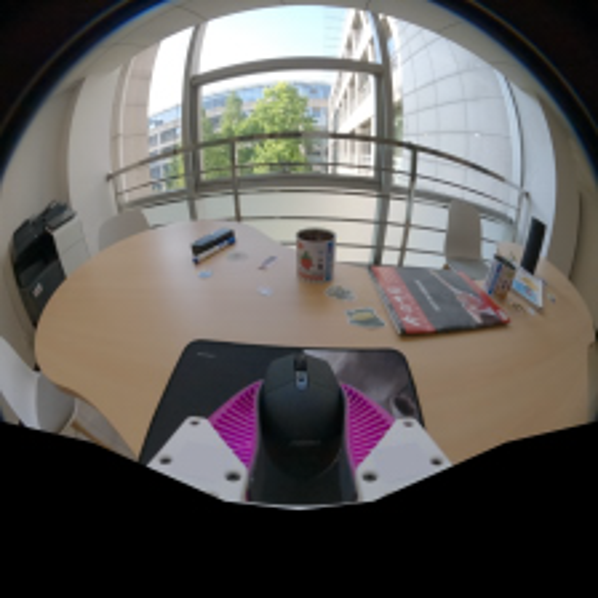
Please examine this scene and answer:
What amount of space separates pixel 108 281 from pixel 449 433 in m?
0.760

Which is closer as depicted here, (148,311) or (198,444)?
(198,444)

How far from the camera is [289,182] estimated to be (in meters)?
1.576

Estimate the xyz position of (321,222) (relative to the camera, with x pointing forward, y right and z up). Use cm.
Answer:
(173.6, 17.2, 58.1)

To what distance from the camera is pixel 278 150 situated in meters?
1.423

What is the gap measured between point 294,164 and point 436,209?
3.828 feet

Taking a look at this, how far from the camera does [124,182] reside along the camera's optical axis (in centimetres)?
154.4

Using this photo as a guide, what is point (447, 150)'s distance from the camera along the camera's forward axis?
1.371 metres

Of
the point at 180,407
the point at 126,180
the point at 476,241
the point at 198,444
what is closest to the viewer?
the point at 198,444

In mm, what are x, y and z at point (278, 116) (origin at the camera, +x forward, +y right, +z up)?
(1287, -146, 1305)

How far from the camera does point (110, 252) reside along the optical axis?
64.6 centimetres

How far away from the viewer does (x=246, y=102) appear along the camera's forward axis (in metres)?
1.232

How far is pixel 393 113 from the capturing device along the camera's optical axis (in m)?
1.150

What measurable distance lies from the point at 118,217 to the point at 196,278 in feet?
3.560

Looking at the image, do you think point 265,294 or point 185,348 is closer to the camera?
point 185,348

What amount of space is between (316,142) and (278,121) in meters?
0.323

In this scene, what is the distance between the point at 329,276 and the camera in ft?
1.430

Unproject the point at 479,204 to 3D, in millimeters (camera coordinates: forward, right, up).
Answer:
(1467, 1600, 836)

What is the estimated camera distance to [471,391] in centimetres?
22.3

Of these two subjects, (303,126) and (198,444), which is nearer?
(198,444)

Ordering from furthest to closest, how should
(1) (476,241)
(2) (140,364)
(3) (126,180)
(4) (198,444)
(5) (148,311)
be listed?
(3) (126,180) → (1) (476,241) → (5) (148,311) → (2) (140,364) → (4) (198,444)

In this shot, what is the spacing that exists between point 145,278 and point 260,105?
1.574 m

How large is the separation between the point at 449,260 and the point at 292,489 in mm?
1470
